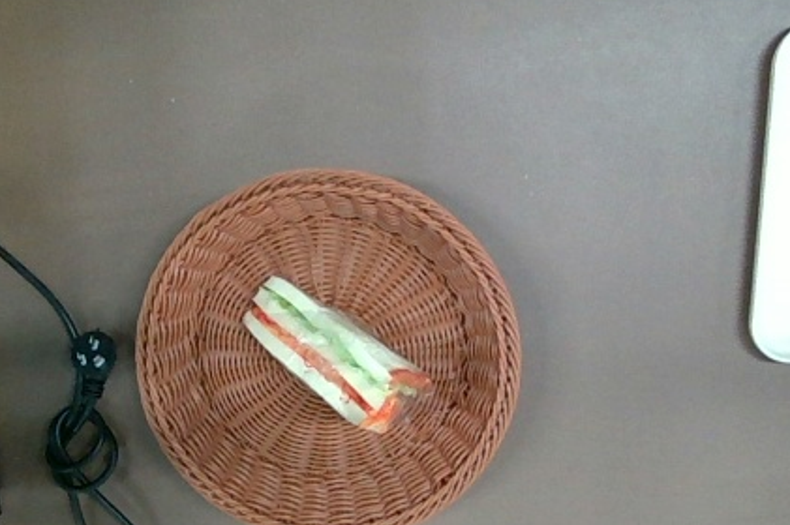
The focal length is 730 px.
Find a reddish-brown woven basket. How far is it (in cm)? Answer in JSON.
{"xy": [361, 240], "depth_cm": 57.3}
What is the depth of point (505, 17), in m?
0.552
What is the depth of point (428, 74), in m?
0.561
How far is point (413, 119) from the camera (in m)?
0.568
